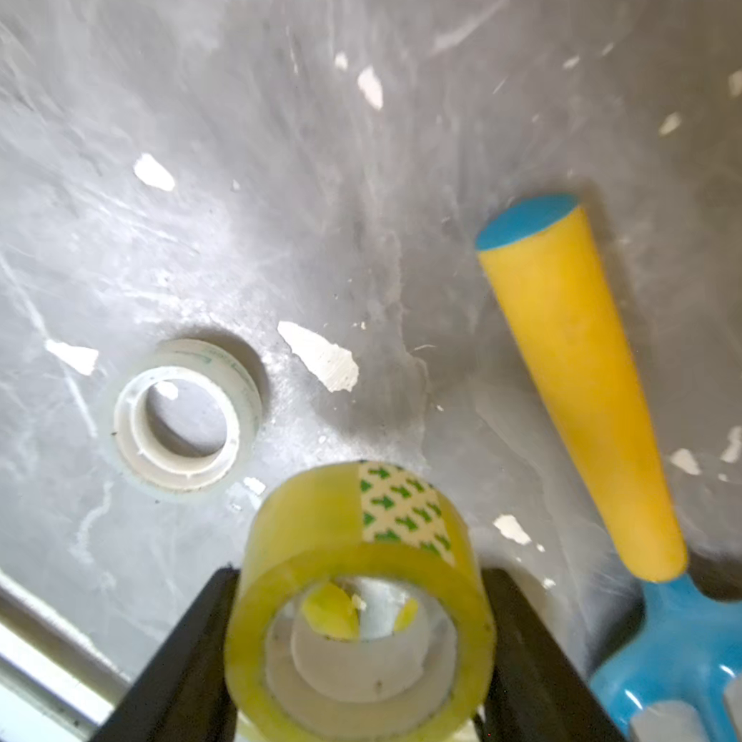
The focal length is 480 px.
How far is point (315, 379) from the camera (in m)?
0.139
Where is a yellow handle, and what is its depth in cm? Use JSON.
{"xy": [540, 261], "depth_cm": 10.6}
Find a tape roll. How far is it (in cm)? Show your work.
Position in the image: (354, 526)
Opposite edges: (234, 603), (488, 603)
Span in pixels = 488 − 234 = 254 px
True span ≈ 3.5 cm
Distance from the camera = focal length × true span ÷ span in pixels = 480 × 3.5 ÷ 254 = 6.6 cm
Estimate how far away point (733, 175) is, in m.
0.124
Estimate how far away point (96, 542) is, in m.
0.153
